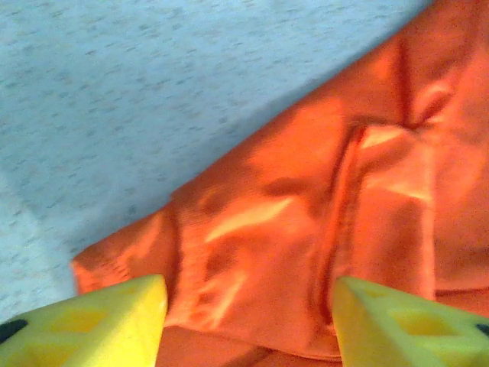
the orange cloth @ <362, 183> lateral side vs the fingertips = right
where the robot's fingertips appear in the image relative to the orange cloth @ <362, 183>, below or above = below
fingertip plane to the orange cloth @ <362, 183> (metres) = 0.12
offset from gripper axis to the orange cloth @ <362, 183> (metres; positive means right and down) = [0.08, 0.02]
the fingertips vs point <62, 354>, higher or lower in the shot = higher
